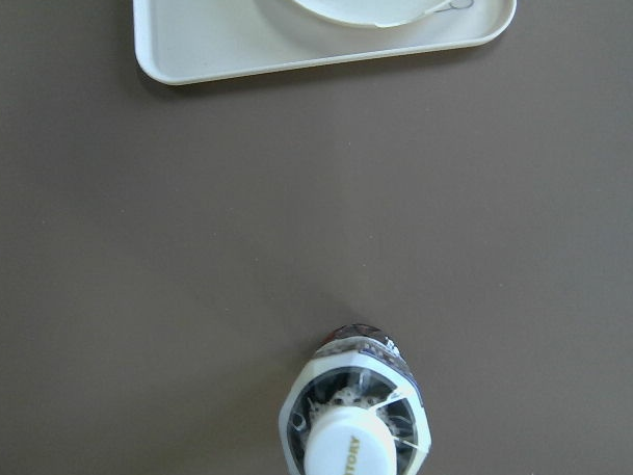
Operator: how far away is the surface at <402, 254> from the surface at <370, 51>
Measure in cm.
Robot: Around 16.5 cm.
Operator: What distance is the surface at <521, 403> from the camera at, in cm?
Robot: Looks like 34.7 cm.
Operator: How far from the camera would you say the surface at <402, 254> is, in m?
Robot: Approximately 0.368 m.
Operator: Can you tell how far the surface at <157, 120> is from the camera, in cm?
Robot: About 40.3 cm from the camera.
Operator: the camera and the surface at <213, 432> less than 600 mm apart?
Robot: Yes.
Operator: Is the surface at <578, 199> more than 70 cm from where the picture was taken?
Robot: No.
